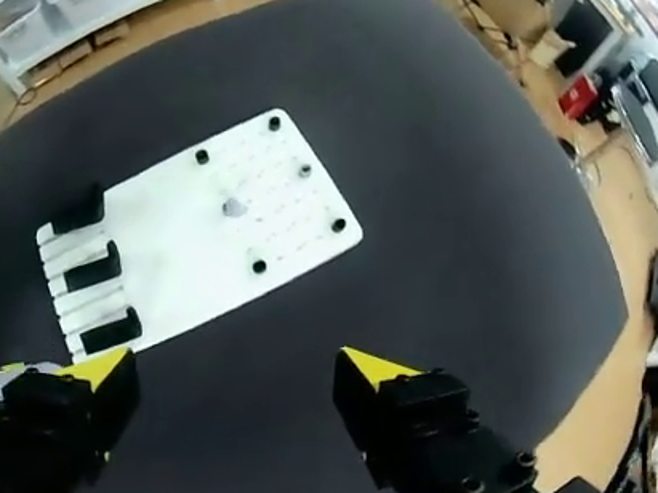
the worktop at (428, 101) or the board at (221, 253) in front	the board
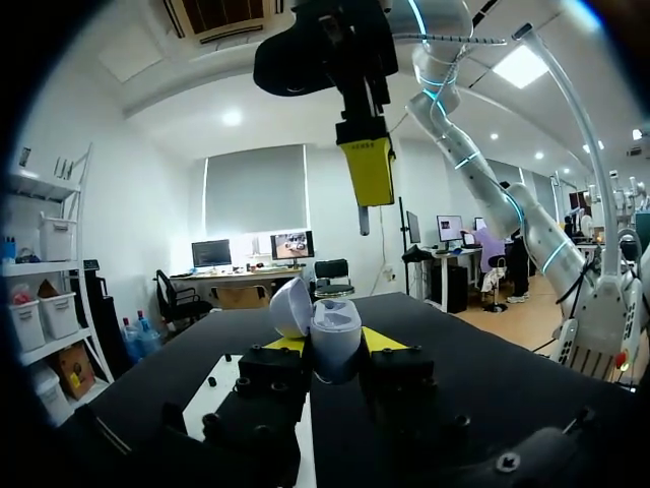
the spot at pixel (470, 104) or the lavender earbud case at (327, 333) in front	the lavender earbud case at (327, 333)
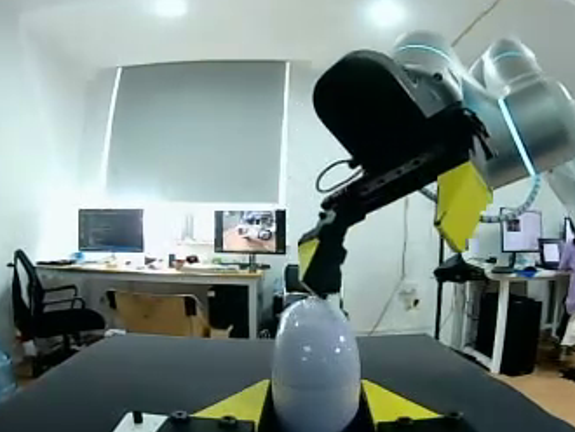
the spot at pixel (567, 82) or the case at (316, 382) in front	the case at (316, 382)
